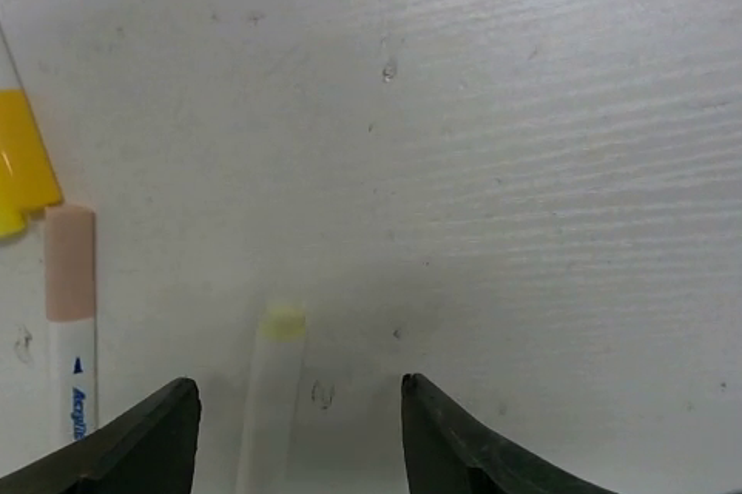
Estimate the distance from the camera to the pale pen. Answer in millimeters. 171
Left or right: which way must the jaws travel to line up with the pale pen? left
